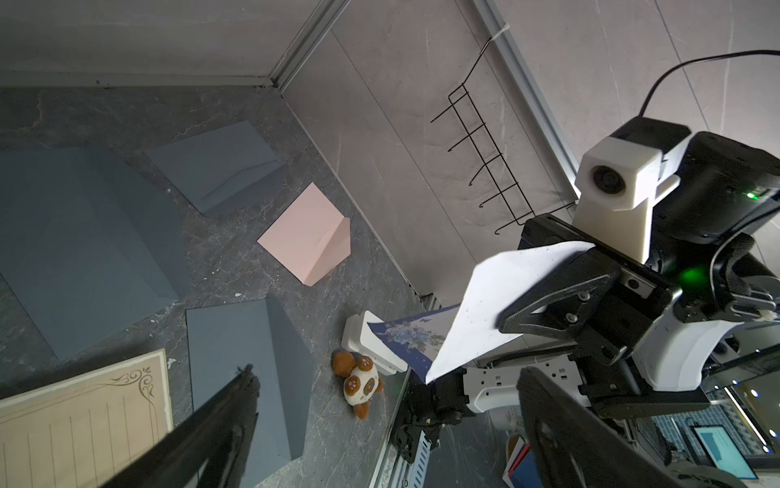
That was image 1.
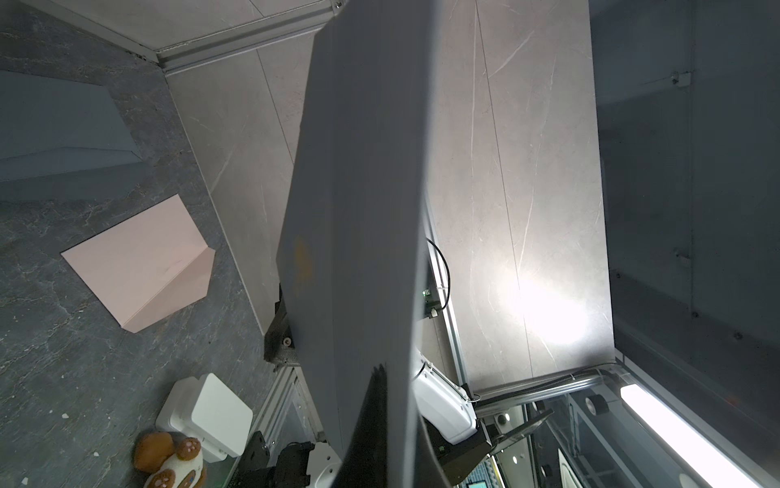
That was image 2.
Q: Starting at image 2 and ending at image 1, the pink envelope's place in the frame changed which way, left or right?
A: Right
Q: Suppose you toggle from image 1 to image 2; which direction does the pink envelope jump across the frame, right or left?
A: Left
